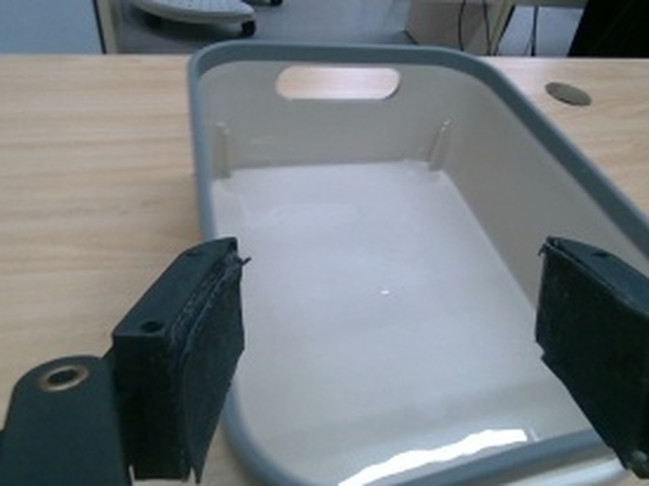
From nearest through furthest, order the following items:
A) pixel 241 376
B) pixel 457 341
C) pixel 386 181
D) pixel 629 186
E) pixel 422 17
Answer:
1. pixel 241 376
2. pixel 457 341
3. pixel 386 181
4. pixel 629 186
5. pixel 422 17

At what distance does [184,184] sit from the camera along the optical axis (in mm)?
341

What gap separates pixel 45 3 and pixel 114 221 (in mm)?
1179

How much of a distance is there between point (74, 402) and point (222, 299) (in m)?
0.030

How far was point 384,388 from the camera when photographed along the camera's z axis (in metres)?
0.246

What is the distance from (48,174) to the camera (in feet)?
1.083

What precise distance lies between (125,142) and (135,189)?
2.14 inches

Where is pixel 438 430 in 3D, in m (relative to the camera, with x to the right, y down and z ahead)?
(0.053, 0.087, 0.234)

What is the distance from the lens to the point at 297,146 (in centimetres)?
35.4

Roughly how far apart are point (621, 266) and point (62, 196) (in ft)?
1.040

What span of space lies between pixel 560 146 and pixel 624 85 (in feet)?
1.243

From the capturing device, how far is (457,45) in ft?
5.816

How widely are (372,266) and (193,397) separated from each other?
9.23 inches

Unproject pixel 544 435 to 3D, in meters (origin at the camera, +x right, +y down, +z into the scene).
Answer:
(0.105, 0.092, 0.239)

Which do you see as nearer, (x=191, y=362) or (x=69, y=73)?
(x=191, y=362)

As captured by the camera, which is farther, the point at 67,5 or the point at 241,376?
the point at 67,5

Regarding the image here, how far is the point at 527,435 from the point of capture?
0.238 meters

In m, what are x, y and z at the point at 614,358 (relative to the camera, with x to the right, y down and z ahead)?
(0.044, 0.017, 0.075)

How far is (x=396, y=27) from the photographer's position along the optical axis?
2081 mm

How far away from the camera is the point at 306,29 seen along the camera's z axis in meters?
1.948

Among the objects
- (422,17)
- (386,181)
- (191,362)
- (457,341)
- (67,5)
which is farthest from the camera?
(422,17)

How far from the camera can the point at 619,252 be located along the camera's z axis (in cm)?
23.6

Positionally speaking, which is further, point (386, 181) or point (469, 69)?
point (386, 181)
